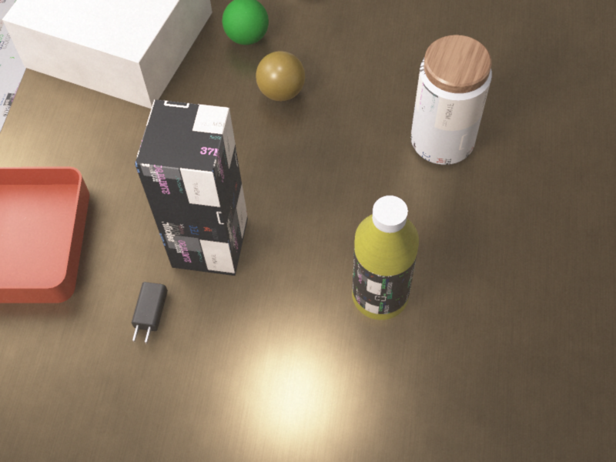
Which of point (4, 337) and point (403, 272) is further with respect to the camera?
point (4, 337)

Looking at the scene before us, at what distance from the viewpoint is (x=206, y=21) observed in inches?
42.66

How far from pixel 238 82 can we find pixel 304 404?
410 mm

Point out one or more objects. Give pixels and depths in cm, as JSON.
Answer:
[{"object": "box", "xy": [194, 185], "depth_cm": 75.5}, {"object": "ball", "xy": [280, 75], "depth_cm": 97.3}, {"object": "jar", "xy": [450, 98], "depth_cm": 86.2}]

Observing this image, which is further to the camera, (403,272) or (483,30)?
(483,30)

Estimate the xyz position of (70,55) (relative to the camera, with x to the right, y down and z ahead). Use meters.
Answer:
(-0.275, -0.203, 0.987)

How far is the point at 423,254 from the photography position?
2.998 ft

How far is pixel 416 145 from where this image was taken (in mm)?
962

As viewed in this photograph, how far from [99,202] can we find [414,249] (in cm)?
37.8

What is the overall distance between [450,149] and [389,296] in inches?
7.98

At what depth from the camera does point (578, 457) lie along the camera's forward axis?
2.639 feet

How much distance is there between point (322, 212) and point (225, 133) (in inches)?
8.29

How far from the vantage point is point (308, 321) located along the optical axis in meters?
0.88

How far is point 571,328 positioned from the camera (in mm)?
868

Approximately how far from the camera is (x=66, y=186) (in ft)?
3.16

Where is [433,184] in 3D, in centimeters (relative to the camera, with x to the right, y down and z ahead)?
(14.1, -5.2, 95.7)

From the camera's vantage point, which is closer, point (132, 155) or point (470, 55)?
point (470, 55)

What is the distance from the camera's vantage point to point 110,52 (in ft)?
3.12
